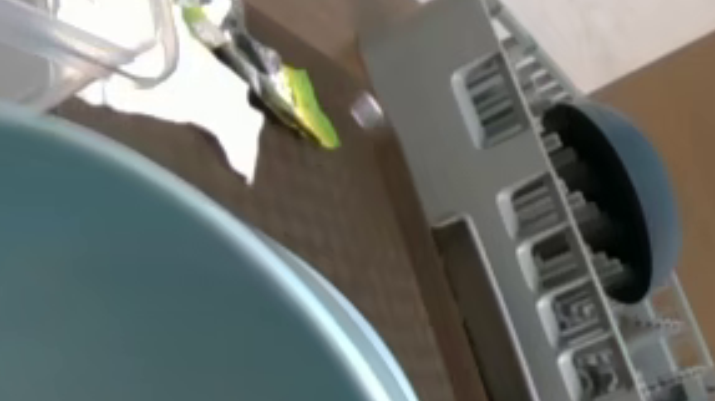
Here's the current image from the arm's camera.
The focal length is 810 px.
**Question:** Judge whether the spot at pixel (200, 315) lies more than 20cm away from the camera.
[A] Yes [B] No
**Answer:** B

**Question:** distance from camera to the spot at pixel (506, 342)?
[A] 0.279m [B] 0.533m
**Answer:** B

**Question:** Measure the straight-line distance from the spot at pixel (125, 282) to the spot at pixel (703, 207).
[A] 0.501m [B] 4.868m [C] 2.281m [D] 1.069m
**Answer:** D

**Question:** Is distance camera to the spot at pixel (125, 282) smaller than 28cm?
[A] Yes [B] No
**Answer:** A

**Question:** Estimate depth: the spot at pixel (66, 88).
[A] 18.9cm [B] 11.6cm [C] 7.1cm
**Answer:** A

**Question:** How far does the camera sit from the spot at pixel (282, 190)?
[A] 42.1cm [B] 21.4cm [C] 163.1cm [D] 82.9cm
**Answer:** A

